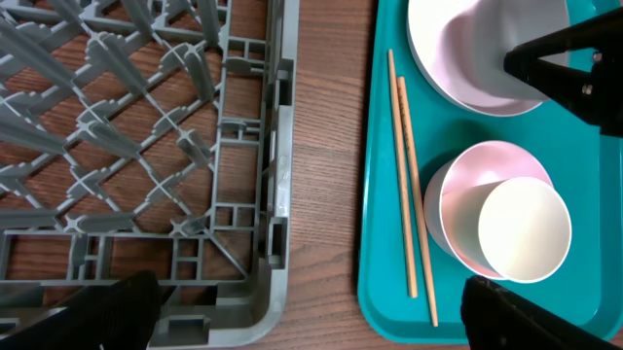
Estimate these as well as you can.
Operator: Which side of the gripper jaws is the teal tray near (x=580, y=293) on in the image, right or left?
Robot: right
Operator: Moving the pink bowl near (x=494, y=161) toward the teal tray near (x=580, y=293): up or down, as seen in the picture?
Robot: down
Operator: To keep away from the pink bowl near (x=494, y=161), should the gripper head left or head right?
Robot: left
